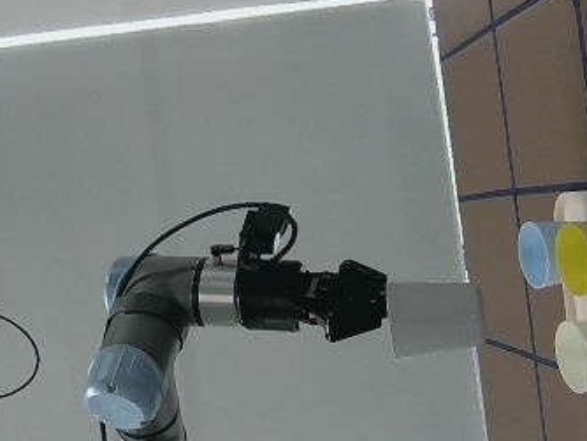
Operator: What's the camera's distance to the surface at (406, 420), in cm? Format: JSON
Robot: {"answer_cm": 240.1}
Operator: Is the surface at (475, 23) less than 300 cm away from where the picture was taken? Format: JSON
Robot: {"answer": true}
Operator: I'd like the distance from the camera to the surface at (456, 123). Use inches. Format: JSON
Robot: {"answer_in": 54.5}
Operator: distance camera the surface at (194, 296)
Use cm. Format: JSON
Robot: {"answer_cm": 84.3}
